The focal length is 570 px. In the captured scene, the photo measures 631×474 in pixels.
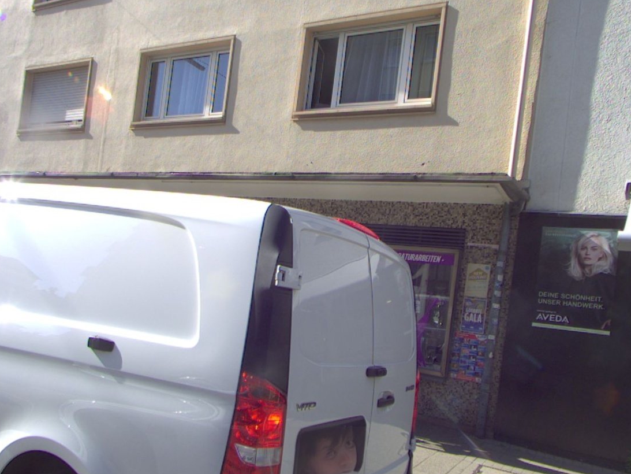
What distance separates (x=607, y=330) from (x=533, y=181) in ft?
6.41

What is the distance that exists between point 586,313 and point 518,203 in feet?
4.98

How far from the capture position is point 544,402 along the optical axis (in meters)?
6.89

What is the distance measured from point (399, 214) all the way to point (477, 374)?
92.8 inches

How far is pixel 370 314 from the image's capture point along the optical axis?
2.55 meters

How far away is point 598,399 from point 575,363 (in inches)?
17.9

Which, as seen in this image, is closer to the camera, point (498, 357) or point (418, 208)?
point (498, 357)

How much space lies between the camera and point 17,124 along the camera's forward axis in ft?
42.4

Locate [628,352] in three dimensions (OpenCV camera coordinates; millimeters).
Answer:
(3552, 1273, 6573)

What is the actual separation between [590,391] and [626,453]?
72 centimetres

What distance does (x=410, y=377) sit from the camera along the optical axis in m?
3.07

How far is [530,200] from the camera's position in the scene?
7264 millimetres

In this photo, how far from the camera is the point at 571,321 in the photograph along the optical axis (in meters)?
6.90

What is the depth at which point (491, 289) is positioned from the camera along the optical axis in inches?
293

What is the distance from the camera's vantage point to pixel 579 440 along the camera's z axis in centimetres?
666

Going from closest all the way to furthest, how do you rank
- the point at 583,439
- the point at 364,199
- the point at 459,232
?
the point at 583,439
the point at 459,232
the point at 364,199

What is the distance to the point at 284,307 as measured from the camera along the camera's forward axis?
200cm

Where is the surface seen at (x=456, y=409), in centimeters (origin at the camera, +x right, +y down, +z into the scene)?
(185, 218, 741)

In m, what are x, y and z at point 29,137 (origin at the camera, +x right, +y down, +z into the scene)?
(-6.40, -2.13, 12.66)

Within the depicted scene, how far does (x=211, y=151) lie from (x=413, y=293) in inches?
291

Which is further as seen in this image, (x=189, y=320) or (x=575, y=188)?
(x=575, y=188)

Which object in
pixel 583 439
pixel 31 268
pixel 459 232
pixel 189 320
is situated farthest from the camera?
pixel 459 232

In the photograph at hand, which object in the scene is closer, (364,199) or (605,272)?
(605,272)
